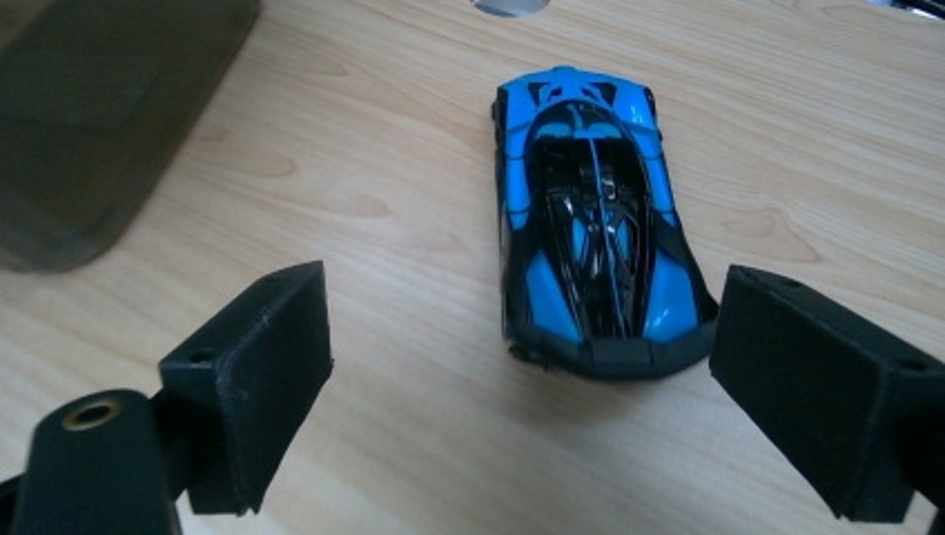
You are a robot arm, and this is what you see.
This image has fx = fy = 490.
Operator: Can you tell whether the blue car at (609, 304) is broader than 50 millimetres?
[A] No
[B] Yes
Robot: B
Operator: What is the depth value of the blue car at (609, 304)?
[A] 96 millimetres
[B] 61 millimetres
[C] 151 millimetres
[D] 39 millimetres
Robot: C
